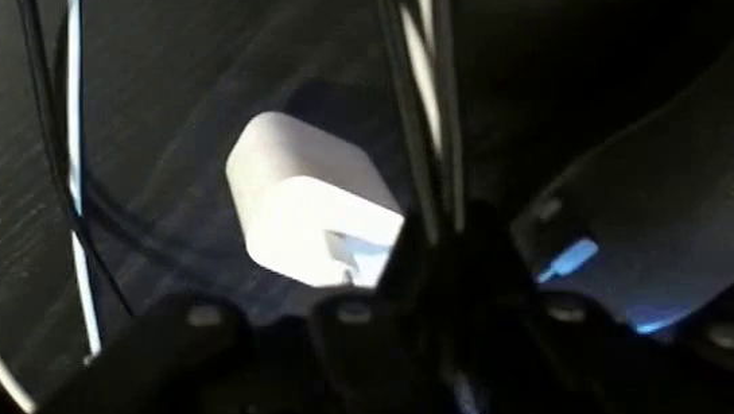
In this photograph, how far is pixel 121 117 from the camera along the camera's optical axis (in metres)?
0.303

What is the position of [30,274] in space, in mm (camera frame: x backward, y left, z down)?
(-314, 110, 22)

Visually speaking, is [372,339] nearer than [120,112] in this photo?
Yes

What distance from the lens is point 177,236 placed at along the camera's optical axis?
32.1 cm

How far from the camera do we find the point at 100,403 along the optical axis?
0.347 ft

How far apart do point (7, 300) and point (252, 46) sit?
116mm

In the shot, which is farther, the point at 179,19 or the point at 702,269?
the point at 702,269

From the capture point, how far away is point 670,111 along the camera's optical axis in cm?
30.9

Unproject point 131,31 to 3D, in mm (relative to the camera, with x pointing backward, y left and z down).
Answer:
(-294, 72, -53)

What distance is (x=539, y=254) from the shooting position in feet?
1.055

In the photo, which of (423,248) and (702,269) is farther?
(702,269)

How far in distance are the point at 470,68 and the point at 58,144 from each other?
0.134 meters

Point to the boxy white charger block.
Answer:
[309, 197]

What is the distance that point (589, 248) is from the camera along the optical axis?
323mm

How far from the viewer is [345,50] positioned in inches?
12.27

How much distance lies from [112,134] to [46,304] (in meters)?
0.062

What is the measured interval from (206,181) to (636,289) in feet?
0.471

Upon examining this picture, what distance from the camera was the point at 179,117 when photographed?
0.307 m
